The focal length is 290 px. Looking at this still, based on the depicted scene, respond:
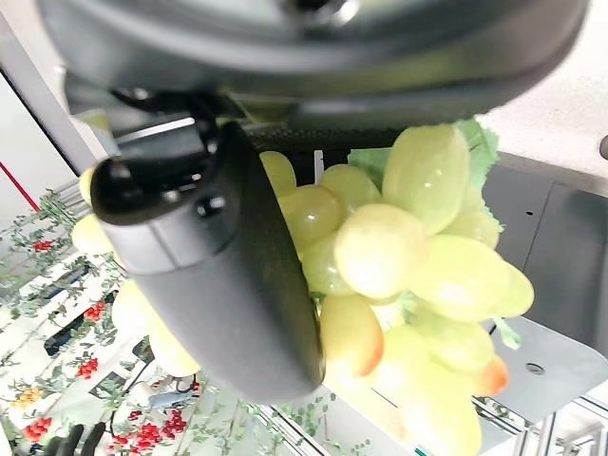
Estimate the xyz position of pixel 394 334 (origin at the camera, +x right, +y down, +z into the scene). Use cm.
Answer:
(3.0, 3.3, 9.6)

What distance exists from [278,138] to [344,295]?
53 millimetres

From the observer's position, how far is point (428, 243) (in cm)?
8.0

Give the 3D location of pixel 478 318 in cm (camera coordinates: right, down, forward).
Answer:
(5.2, 2.5, 8.6)

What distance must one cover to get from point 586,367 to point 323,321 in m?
0.51

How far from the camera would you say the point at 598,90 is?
500mm

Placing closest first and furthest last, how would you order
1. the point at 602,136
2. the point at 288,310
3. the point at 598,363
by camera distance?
1. the point at 288,310
2. the point at 598,363
3. the point at 602,136

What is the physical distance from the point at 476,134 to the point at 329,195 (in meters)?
0.08

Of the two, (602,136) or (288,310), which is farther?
(602,136)

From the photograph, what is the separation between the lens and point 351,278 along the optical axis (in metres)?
0.08

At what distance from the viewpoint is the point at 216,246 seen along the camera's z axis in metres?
0.05

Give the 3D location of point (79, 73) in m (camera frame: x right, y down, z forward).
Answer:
(-0.036, -0.026, 0.046)

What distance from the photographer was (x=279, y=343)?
0.214ft

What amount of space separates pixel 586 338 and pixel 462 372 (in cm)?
43.2

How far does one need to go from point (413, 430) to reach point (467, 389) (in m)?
0.02

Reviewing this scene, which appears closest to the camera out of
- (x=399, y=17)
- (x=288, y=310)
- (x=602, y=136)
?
(x=399, y=17)

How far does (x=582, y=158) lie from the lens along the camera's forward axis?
575 mm

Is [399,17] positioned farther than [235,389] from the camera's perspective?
No

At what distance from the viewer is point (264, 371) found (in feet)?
0.22

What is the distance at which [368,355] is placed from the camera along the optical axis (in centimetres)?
8.1

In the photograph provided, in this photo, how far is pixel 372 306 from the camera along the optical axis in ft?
0.30

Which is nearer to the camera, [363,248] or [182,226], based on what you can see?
[182,226]
